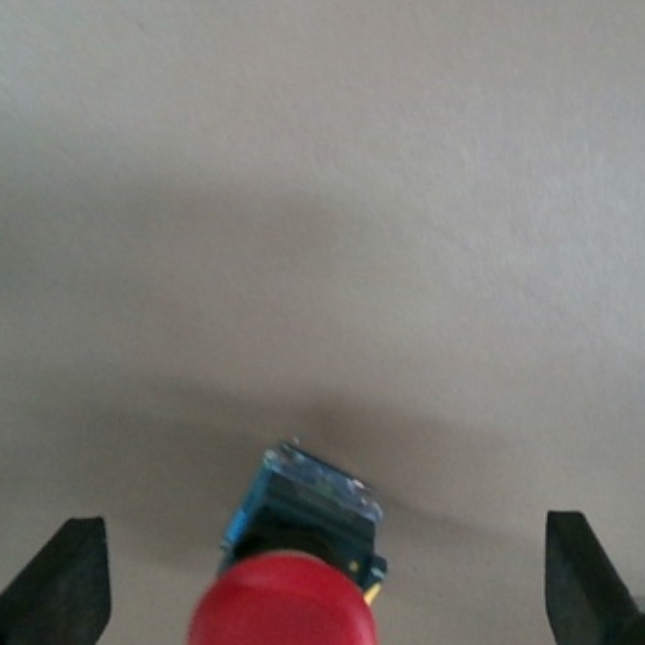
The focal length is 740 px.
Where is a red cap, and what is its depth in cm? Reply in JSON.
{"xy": [284, 626], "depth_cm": 15.0}
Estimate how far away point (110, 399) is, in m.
0.220
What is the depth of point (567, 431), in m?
0.225
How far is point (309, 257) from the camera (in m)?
0.219
